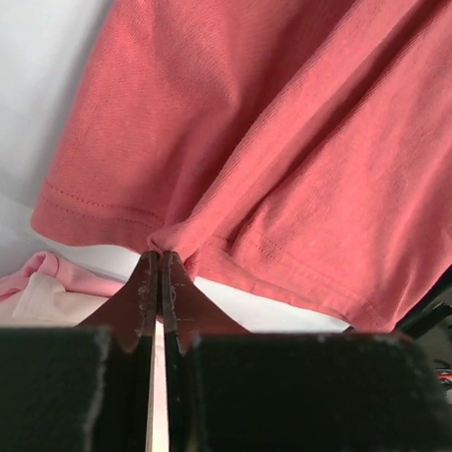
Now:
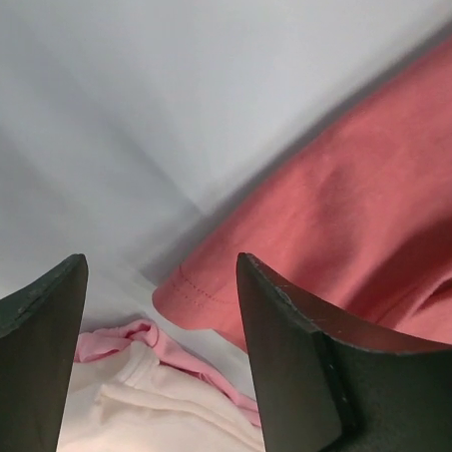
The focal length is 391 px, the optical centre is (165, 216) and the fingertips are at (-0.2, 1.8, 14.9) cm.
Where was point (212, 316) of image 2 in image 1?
[96, 225]
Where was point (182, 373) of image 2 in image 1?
[95, 297]
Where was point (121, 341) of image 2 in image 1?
[21, 280]
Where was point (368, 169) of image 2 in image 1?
[186, 1]
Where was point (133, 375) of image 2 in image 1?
[30, 305]
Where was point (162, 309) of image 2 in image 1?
[43, 230]
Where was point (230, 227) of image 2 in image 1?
[75, 114]
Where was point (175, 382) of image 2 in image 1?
[86, 306]
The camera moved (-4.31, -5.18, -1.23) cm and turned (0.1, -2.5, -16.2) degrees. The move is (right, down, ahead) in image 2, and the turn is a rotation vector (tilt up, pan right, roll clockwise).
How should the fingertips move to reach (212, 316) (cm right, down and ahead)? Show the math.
Match in image 1: (96, 225)
Lens distortion: small
Without the rotation = (96, 225) rotated by (-0.1, 2.5, 16.2) degrees = (113, 209)
Shift in y = 209 − 316 = -107 px
Pixels from centre = 209 − 216 = -7 px
Depth = (focal length × move down − pixels from centre × move ahead) ÷ shift = (391 × (-5.18) − (-7) × (-1.23)) ÷ (-107) = (-2025.38 − 8.61) ÷ (-107) = -2033.99 ÷ (-107) = 19.0 cm
Right of the camera = (x − centre x) × depth ÷ focal length = (212 − 165) × 19.0 ÷ 391 = 2.3 cm
Down from the camera = (y − centre y) × depth ÷ focal length = (316 − 216) × 19.0 ÷ 391 = 4.9 cm
From the fingertips = (right, down, depth) − fingertips = (2.3, 4.9, 19.0) − (-0.2, 1.8, 14.9) = (2.5, 3.1, 4.1) cm
Between the fingers? no
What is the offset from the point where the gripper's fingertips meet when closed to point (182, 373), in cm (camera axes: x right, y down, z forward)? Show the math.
Match in image 1: (95, 297)
Lens distortion: small
Without the rotation = (95, 297) rotated by (-0.1, 2.5, 16.2) degrees = (93, 277)
Shift in y = 277 − 373 = -96 px
Pixels from centre = 277 − 216 = 61 px
Depth = (focal length × move down − pixels from centre × move ahead) ÷ shift = (391 × (-5.18) − 61 × (-1.23)) ÷ (-96) = (-2025.38 − (-75.03)) ÷ (-96) = -1950.35 ÷ (-96) = 20.3 cm
Right of the camera = (x − centre x) × depth ÷ focal length = (182 − 165) × 20.3 ÷ 391 = 0.9 cm
Down from the camera = (y − centre y) × depth ÷ focal length = (373 − 216) × 20.3 ÷ 391 = 8.2 cm
From the fingertips = (right, down, depth) − fingertips = (0.9, 8.2, 20.3) − (-0.2, 1.8, 14.9) = (1.1, 6.4, 5.4) cm
Between the fingers? no
